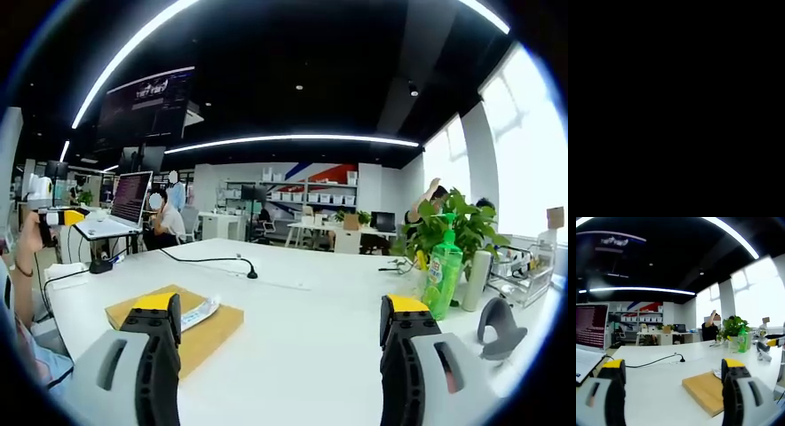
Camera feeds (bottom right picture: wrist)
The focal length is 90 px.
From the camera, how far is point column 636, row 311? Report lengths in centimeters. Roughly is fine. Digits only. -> 482
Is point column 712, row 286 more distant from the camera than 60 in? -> yes
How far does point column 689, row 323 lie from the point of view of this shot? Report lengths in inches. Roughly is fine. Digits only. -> 202
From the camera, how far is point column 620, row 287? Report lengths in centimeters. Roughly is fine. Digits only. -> 295
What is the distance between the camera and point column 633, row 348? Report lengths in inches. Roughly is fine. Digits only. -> 34
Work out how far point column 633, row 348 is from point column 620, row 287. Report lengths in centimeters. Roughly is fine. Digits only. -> 332
